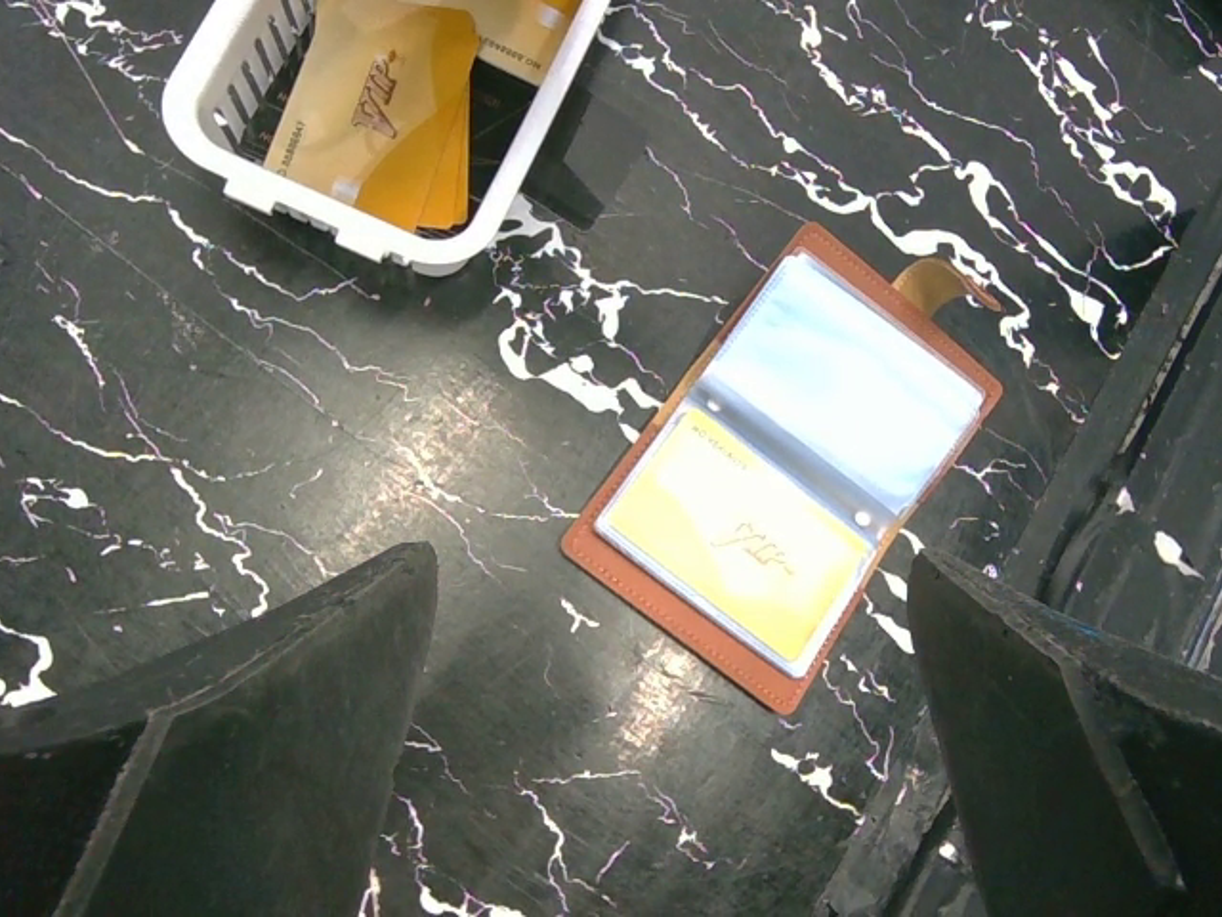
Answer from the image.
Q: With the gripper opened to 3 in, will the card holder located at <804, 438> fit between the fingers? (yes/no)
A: No.
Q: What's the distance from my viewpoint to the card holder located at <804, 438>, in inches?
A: It's 12.3 in away.
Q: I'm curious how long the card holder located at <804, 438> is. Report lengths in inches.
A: Estimated 6.9 in.
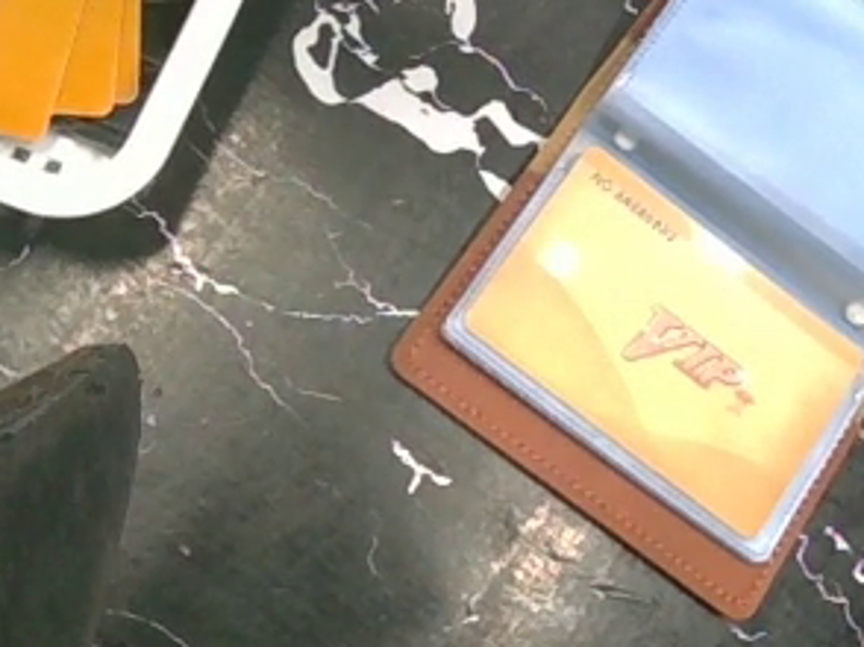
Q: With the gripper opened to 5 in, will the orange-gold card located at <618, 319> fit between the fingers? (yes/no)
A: Yes.
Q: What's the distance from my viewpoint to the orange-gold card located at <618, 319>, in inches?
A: It's 11.7 in away.
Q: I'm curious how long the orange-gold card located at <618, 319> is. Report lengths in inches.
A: Estimated 3.5 in.
